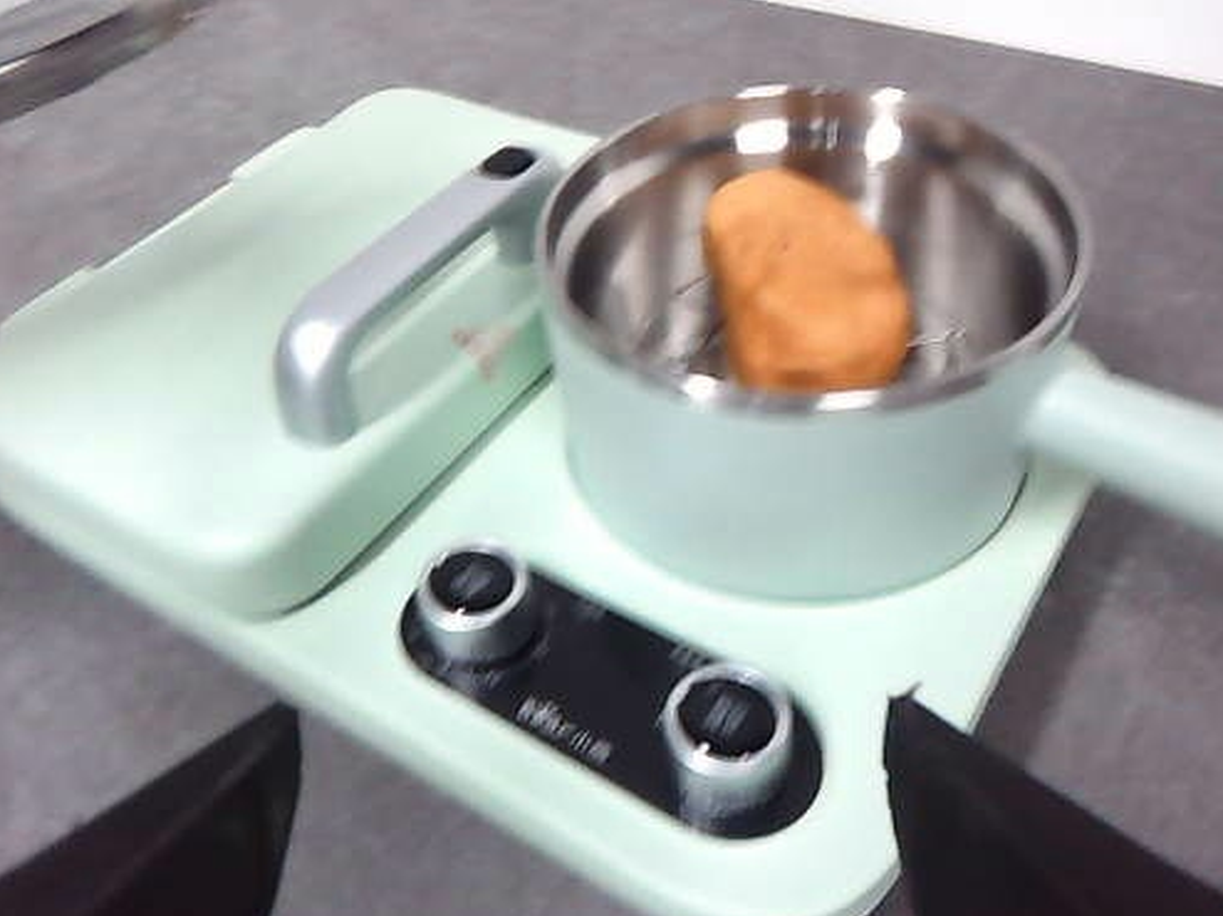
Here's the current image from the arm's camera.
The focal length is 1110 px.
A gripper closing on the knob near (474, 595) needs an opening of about 3.5 centimeters.
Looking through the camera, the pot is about 30.3 centimeters away.
